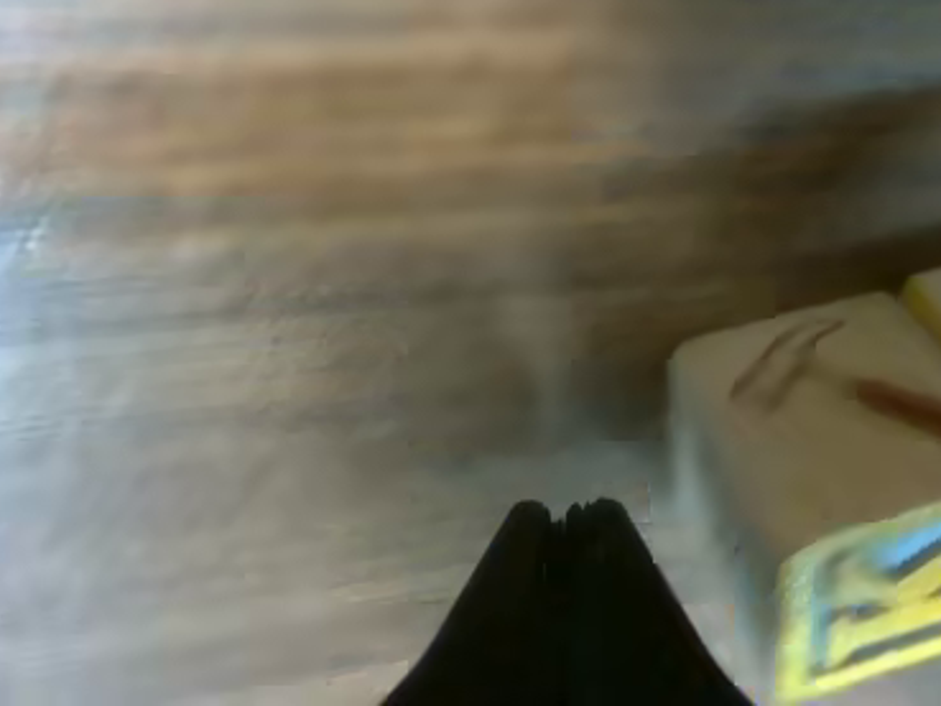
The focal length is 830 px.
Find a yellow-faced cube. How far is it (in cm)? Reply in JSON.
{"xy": [873, 475], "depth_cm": 8.4}
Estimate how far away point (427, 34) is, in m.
0.074
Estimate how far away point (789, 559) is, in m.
0.079
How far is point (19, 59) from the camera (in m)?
0.067
